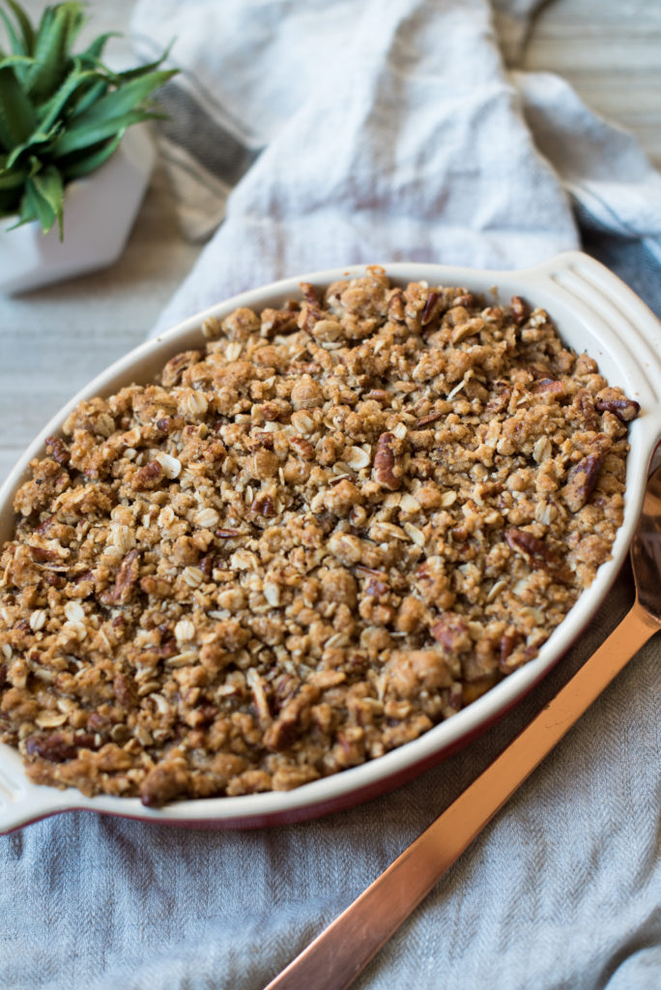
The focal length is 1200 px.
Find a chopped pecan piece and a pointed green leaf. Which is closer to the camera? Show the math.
Chopped pecan piece: pixel (537, 553), depth: about 38.1 cm
Pointed green leaf: pixel (97, 132), depth: about 48.3 cm
Comparison: 38.1 < 48.3
Closer to the camera: chopped pecan piece
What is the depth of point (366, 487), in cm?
39.1
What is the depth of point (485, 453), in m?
0.398
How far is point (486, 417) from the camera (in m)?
0.409
